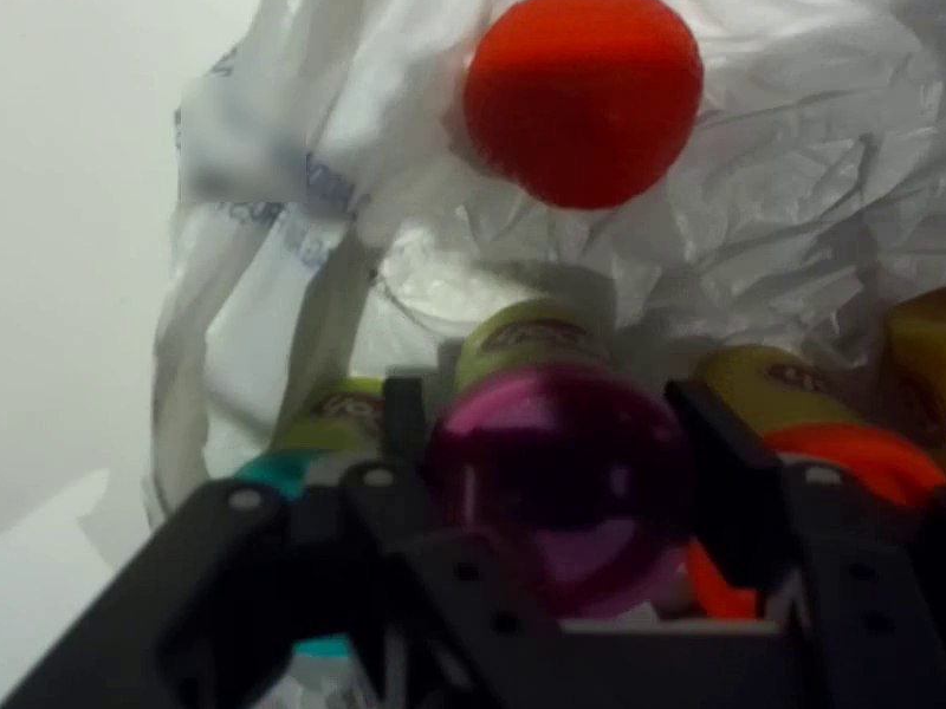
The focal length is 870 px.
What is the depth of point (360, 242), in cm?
19.7
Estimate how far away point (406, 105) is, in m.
0.167
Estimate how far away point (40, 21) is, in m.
0.206
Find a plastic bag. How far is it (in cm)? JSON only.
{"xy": [887, 173], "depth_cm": 18.5}
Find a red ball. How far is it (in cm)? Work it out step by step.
Position in the image: (582, 84)
Edge pixels: (494, 24), (678, 156)
Apparent span = √((678 − 494)² + (156 − 24)²) = 226 px
True span ≈ 4.3 cm
Distance from the camera = focal length × true span ÷ apparent span = 870 × 4.3 ÷ 226 = 16.6 cm
